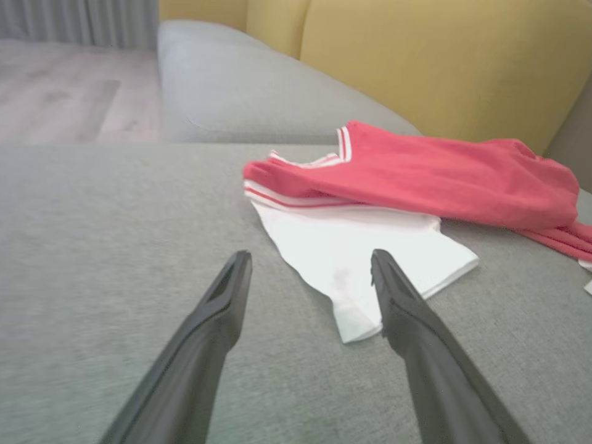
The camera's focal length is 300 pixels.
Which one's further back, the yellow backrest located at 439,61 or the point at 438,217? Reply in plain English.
In this photo, of the yellow backrest located at 439,61 and the point at 438,217, the more distant one is the yellow backrest located at 439,61.

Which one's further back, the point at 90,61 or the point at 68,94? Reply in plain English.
In this photo, of the point at 90,61 and the point at 68,94, the more distant one is the point at 90,61.

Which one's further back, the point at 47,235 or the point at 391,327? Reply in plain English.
In this photo, of the point at 47,235 and the point at 391,327, the more distant one is the point at 47,235.

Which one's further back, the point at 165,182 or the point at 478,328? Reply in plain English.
In this photo, of the point at 165,182 and the point at 478,328, the more distant one is the point at 165,182.

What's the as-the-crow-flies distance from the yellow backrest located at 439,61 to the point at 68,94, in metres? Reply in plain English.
The yellow backrest located at 439,61 and the point at 68,94 sit about 1.764 m from each other.

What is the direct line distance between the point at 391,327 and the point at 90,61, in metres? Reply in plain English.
The distance separating the point at 391,327 and the point at 90,61 is roughly 2.937 m.

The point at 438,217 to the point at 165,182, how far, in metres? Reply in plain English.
Measured point to point, the point at 438,217 and the point at 165,182 are 0.223 m apart.

